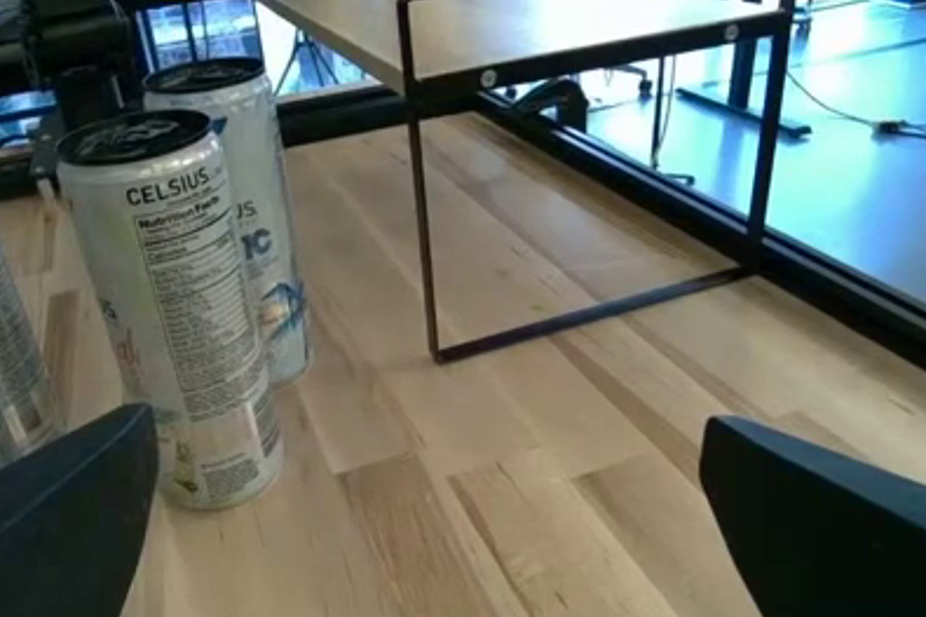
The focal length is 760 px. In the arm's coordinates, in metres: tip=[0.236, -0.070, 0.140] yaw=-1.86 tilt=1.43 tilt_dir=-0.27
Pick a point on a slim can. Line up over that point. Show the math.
Slim can: at (216, 87)
Spot straight below the gripper: below the picture
Error right in the picture ≈ -0.078 m
Error up in the picture ≈ 0.239 m
Picture right, in the arm's axes = (cos(yaw), sin(yaw)) = (cos(-1.86), sin(-1.86)) = (-0.285, -0.958)
Picture up, in the arm's axes = (-sin(yaw), cos(yaw)) = (0.958, -0.285)
Move = error right × picture right + error up × picture up = -0.078 × (-0.285, -0.958) + 0.239 × (0.958, -0.285) = (0.251, 0.007) m
Goal = tip + move = (0.236, -0.070) + (0.251, 0.007) = (0.487, -0.063) m
Length of the move = √(0.251² + 0.007²) = 0.251 m
Lined up before moving (within 0.02 m)? 0.251 ≥ 0.02, so no
